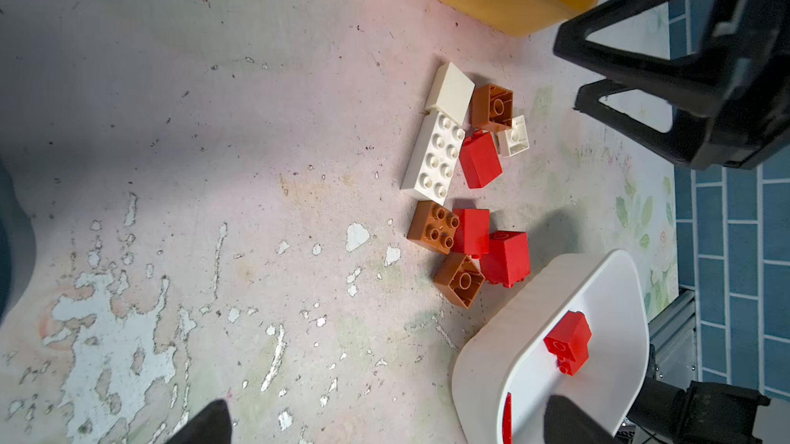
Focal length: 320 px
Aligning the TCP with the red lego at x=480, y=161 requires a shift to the right.
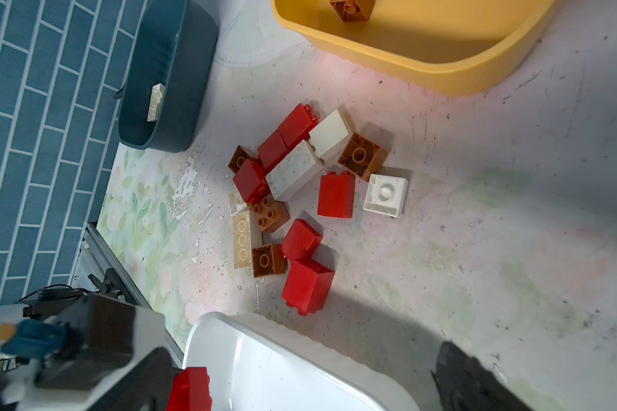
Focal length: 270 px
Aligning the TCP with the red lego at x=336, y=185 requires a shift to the right.
